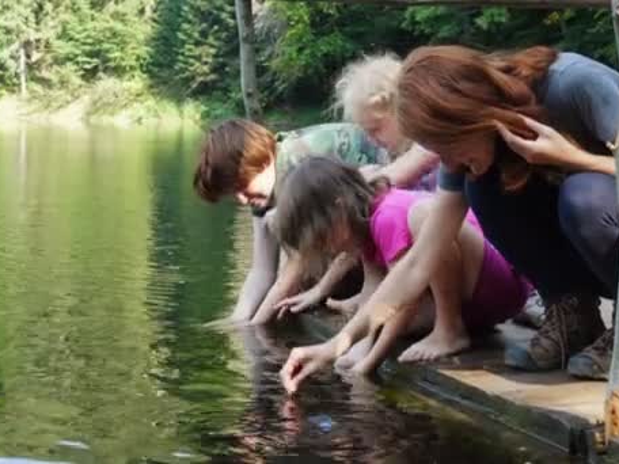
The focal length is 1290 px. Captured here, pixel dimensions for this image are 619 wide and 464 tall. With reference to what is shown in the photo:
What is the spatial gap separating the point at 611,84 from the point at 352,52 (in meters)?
31.7

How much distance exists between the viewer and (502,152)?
2773mm

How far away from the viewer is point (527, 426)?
2.84 metres

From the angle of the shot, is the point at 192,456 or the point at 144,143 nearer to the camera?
the point at 192,456

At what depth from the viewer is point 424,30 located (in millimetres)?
30848

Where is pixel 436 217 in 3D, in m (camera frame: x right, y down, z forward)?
(0.31, -0.03, 3.13)

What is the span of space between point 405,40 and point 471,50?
32.4 meters

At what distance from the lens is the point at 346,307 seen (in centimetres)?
424

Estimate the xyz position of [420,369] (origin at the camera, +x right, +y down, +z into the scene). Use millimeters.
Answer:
(290, 361, 3369)

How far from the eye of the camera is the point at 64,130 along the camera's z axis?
3437cm

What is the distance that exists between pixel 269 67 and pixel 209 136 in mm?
31459

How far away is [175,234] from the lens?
8305mm

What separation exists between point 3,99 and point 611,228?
44.4m

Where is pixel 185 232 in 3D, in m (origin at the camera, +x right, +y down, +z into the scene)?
(-0.81, 0.00, 8.41)

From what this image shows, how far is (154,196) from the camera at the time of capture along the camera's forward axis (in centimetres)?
1169

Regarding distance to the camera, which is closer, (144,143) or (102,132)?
(144,143)

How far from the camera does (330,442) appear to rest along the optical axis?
2832 millimetres

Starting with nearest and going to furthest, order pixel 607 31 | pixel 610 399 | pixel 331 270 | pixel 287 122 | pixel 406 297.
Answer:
pixel 610 399
pixel 406 297
pixel 331 270
pixel 607 31
pixel 287 122

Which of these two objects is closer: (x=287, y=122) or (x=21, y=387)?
(x=21, y=387)

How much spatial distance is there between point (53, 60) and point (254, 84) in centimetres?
4279

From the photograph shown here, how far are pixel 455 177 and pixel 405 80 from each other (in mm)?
440

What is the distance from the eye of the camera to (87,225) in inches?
342

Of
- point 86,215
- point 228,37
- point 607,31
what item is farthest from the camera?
point 228,37
